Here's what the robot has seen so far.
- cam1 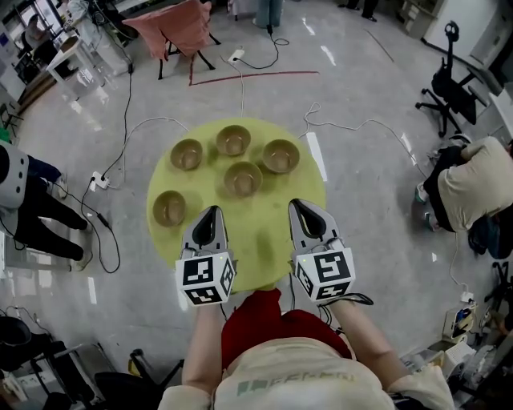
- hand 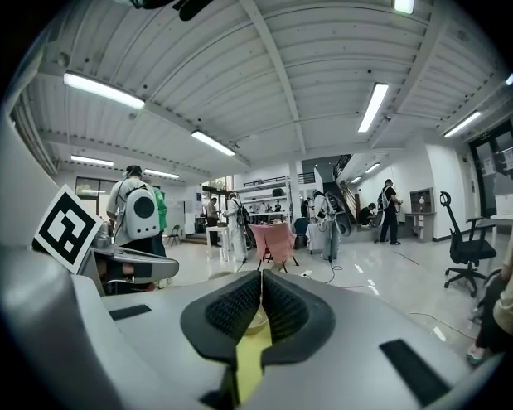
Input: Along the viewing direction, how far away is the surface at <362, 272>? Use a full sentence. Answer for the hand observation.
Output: From where the picture was taken, the surface at <362, 272> is about 1.41 meters away.
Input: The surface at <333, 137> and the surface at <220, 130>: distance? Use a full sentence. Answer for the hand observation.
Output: From the surface at <333, 137> to the surface at <220, 130> it is 2.89 meters.
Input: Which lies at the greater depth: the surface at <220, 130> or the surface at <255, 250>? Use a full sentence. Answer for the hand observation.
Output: Between the surface at <220, 130> and the surface at <255, 250>, the one lying at greater depth is the surface at <255, 250>.
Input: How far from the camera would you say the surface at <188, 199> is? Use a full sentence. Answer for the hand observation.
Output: The depth at the surface at <188, 199> is 5.31 meters.
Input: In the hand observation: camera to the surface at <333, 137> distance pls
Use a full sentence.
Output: The surface at <333, 137> is at a depth of 2.84 meters.
